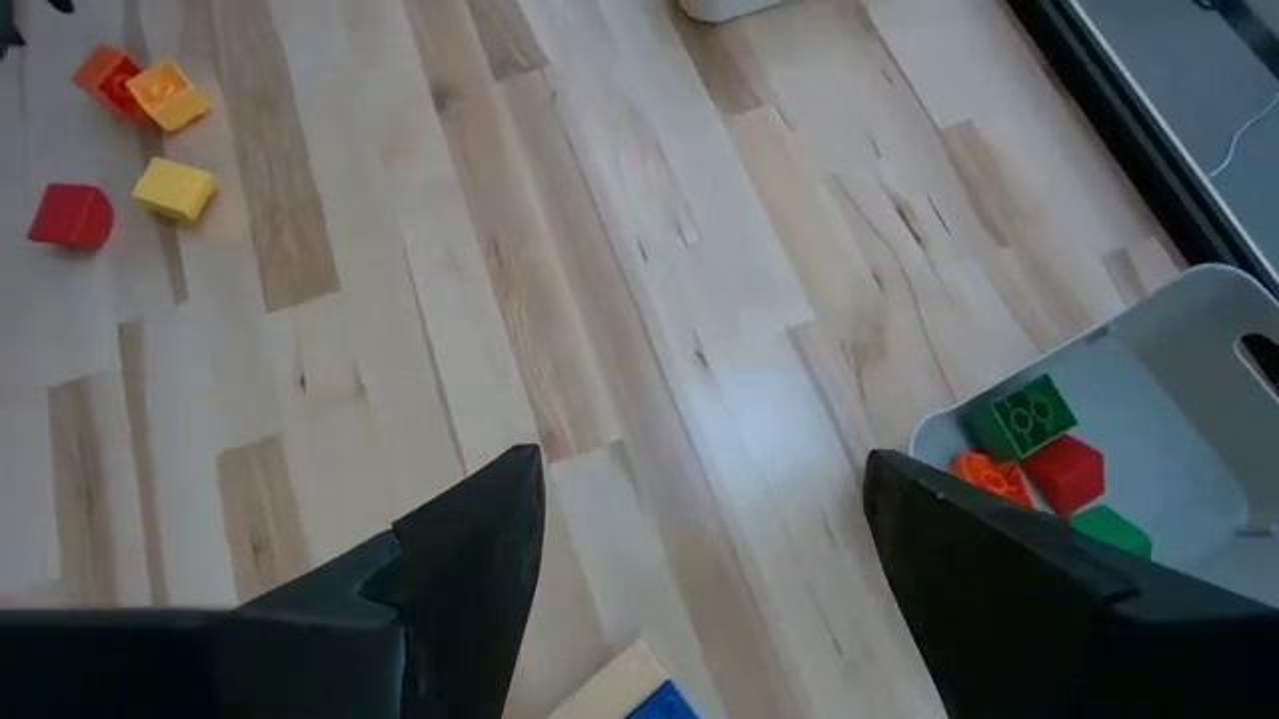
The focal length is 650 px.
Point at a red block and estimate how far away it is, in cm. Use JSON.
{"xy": [72, 216], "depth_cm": 39.0}
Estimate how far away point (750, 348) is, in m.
0.380
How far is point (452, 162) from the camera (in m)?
0.422
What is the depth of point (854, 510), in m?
0.351
